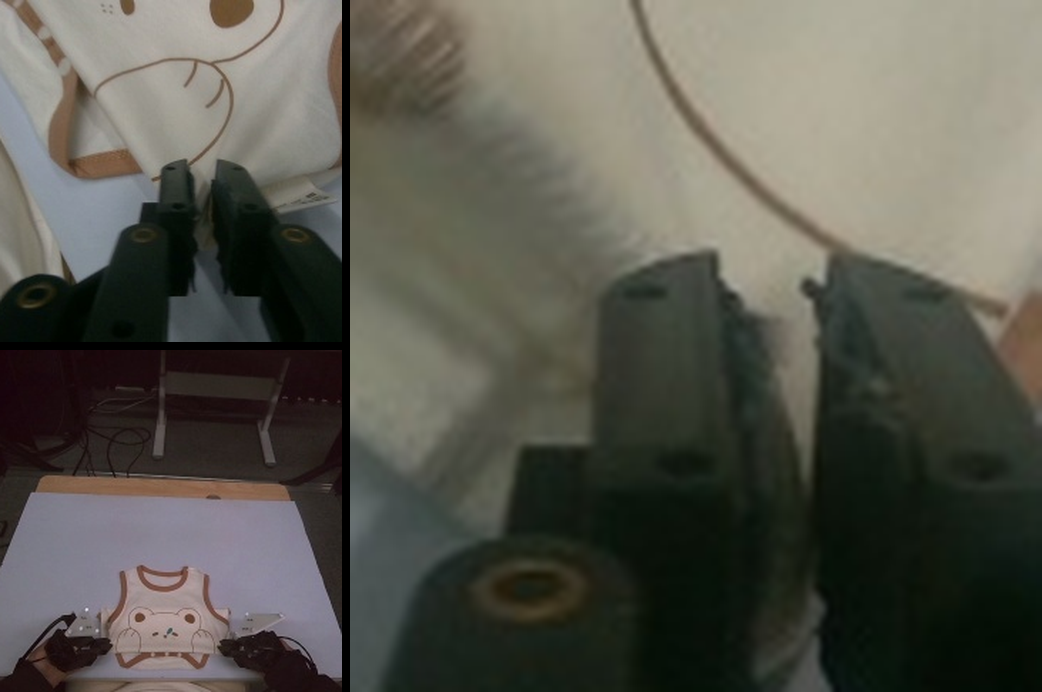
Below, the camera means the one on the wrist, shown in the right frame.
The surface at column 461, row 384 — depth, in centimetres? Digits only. 9.6
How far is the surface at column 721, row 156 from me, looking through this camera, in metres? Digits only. 0.116
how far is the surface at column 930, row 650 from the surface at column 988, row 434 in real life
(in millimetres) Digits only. 13
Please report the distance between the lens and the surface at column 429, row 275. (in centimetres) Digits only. 9.7
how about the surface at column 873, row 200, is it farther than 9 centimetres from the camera Yes.
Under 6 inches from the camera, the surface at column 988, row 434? Yes.
